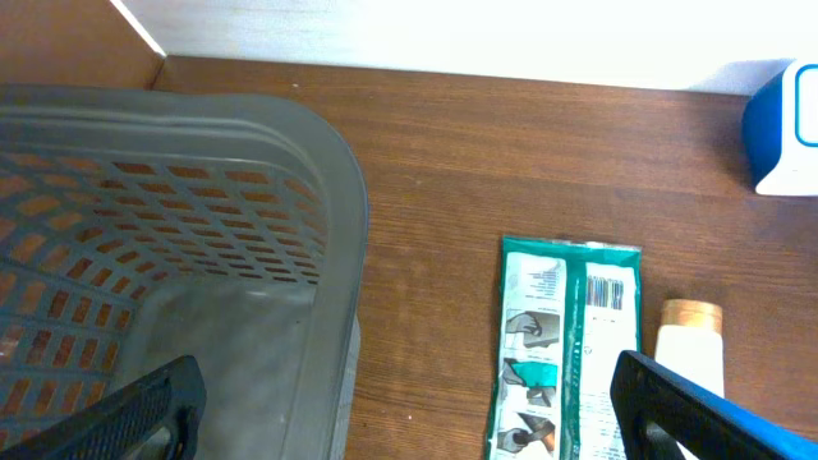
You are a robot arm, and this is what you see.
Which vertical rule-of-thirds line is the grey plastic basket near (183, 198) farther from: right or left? right
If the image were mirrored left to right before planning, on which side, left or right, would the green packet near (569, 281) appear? left
